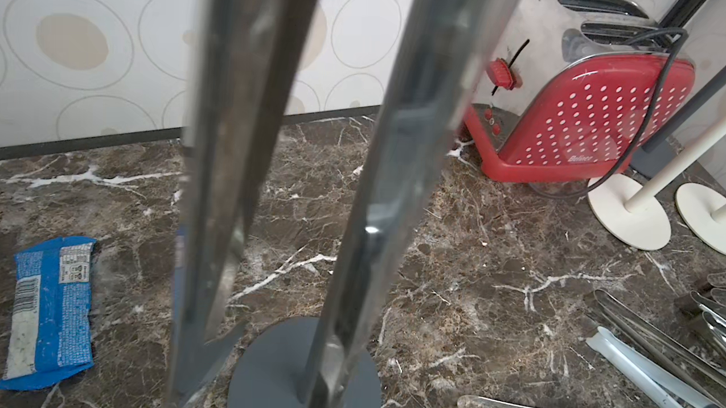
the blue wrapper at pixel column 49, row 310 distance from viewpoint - 33.0 cm.
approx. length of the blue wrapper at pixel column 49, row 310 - 12.9 cm.
